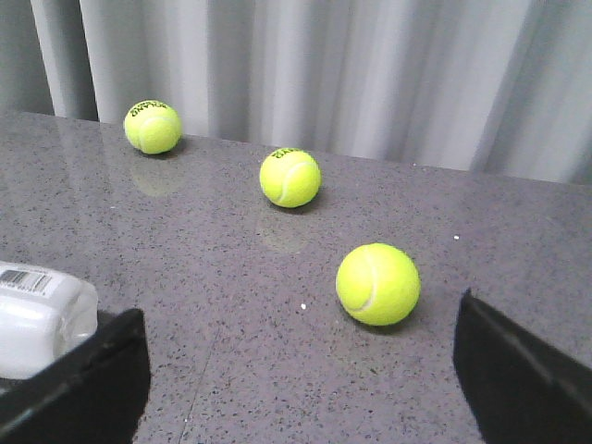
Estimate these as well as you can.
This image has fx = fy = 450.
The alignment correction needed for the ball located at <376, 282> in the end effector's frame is 2.3 inches right and 4.0 inches down.
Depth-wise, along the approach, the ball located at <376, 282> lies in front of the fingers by 8.2 inches.
